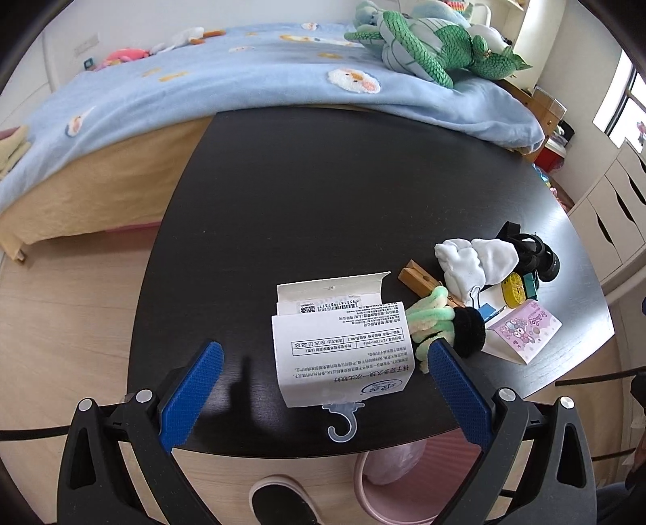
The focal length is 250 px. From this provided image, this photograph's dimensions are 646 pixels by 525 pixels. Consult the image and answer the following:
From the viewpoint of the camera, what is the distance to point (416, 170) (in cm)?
24.7

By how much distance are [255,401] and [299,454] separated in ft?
0.130

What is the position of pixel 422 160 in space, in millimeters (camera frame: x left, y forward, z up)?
(-115, 261, 137)

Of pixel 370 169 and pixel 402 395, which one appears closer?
pixel 402 395

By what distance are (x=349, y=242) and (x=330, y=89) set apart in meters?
0.265

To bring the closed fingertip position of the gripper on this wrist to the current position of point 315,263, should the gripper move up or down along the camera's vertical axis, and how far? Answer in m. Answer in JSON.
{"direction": "up", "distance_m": 0.042}

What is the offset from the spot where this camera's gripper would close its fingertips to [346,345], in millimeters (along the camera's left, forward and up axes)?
(-9, -21, 2)

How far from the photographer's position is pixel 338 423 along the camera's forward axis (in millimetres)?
123

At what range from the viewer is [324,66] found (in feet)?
1.008

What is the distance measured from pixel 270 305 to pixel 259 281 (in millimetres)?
20

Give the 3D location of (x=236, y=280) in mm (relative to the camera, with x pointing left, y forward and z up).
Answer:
(60, 161, -5)

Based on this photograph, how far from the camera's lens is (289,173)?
220 millimetres

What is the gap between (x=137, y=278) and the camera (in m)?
0.546

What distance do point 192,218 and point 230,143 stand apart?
11.8cm

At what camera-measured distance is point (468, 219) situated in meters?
0.218

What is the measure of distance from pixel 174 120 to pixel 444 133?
16.77 inches

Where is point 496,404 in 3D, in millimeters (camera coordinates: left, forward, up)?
(-58, 62, -45)

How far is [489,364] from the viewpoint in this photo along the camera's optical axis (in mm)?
147

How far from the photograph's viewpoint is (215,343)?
10.5 cm

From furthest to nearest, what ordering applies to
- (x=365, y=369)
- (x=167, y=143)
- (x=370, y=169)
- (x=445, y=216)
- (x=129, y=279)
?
(x=129, y=279), (x=167, y=143), (x=370, y=169), (x=445, y=216), (x=365, y=369)

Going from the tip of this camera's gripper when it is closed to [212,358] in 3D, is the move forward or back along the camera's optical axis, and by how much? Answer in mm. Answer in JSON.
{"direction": "back", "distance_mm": 30}

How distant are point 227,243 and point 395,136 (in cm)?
25.4

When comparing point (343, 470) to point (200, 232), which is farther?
point (343, 470)

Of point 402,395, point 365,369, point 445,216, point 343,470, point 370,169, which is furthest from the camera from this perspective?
point 343,470

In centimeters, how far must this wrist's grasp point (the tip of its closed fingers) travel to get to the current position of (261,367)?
4.3

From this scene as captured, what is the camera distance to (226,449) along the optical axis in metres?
0.108

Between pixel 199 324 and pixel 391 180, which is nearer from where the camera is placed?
pixel 199 324
